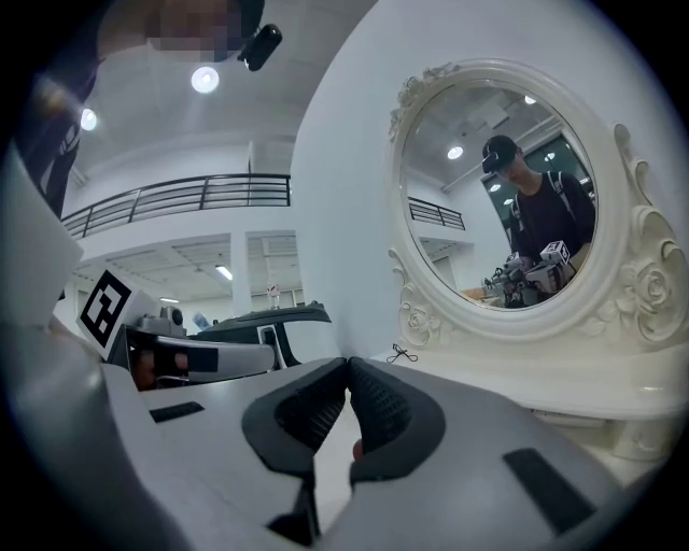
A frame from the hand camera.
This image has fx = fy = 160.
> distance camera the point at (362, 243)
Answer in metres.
It's about 0.735 metres away.
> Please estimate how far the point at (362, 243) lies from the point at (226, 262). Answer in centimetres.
Roughly 358.2 centimetres in a straight line.
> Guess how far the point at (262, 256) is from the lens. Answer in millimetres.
Maybe 3215 millimetres.
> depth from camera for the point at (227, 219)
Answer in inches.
The depth is 81.8 inches.
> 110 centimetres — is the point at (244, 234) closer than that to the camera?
no
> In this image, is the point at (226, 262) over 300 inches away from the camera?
no
